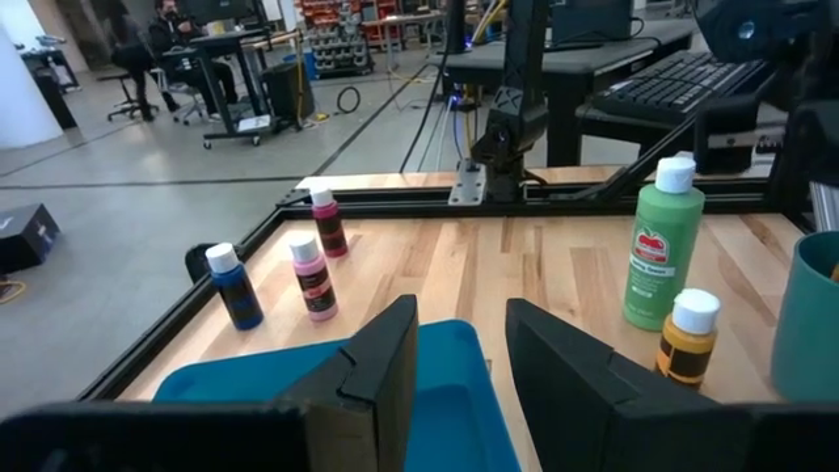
1. lateral delta fingertips to the yellow bottle at 688,334
Measure in m.
right 0.178 metres
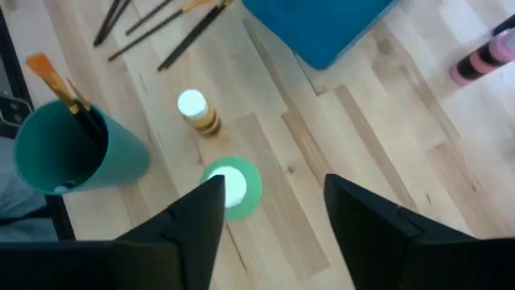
2. lateral delta fingertips to the teal cup at 59,159
Measure in m.
left 0.207 metres
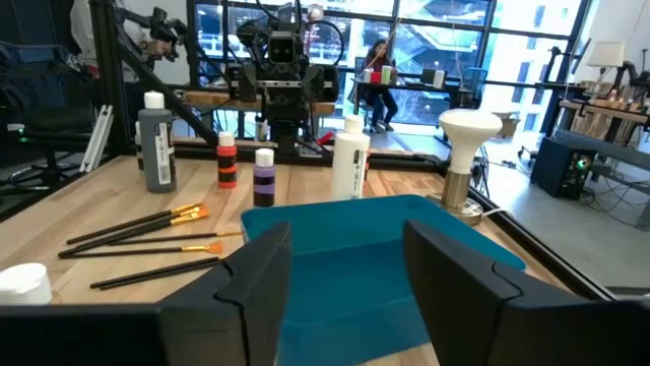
3. lateral delta fingertips to the white cap at 265,153
Measure in m.
left 0.097 metres
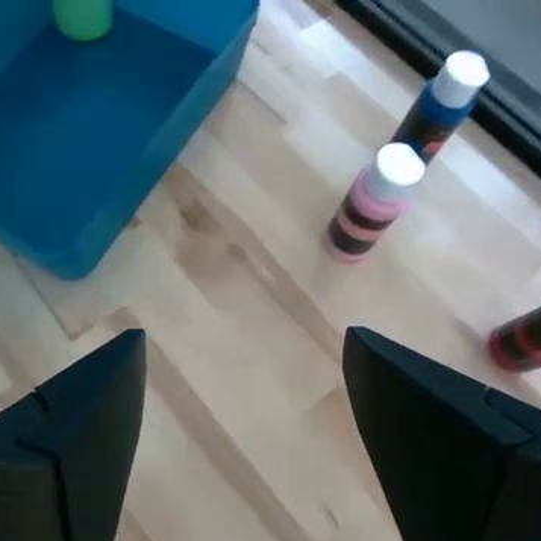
4. lateral delta fingertips to the green bottle at 82,29
Measure in m.
left 0.117 metres
